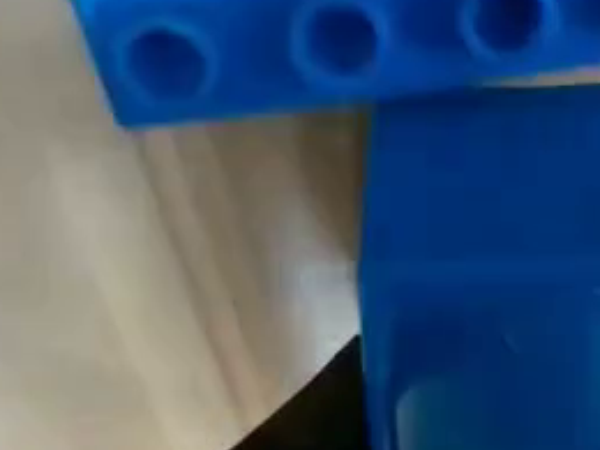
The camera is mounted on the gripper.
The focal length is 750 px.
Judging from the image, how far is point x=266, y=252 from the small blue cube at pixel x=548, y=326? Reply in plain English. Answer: It's about 67 mm.
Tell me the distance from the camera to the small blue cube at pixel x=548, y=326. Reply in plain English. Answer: Close to 61 mm.
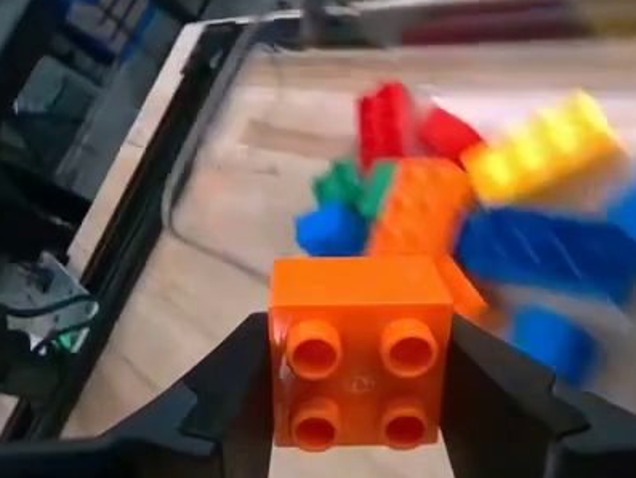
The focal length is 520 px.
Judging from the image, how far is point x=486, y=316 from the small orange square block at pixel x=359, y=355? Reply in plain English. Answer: It's about 183 mm.
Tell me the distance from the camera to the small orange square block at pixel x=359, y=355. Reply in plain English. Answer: Close to 90 mm.
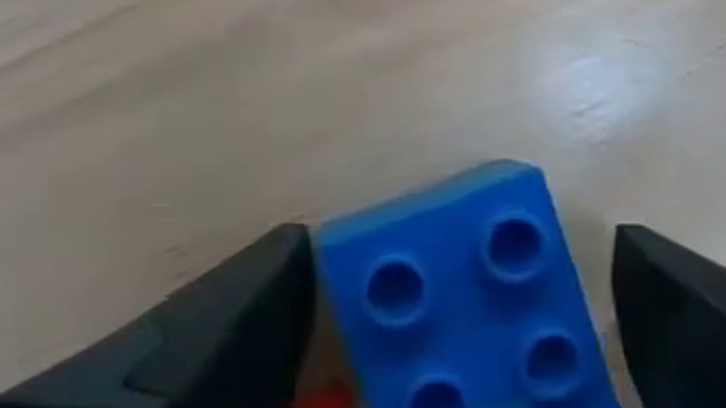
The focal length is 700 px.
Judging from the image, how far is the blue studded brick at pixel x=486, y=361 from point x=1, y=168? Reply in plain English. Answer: It's about 72 mm.
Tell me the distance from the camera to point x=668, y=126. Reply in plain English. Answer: Close to 106 mm.
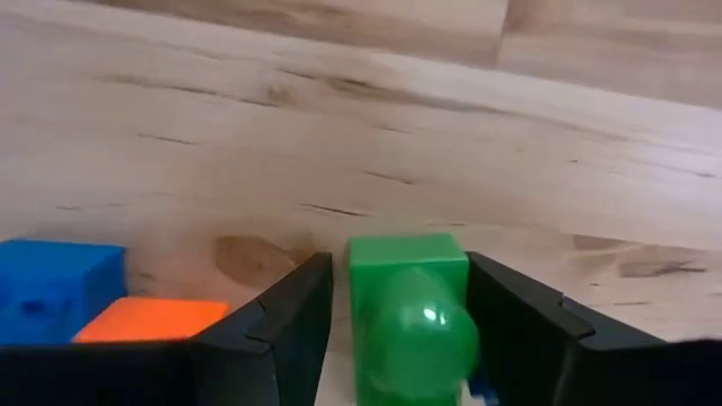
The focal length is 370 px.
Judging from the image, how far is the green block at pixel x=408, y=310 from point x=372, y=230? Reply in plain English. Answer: It's about 37 mm.
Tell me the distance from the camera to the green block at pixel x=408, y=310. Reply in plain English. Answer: Close to 78 mm.
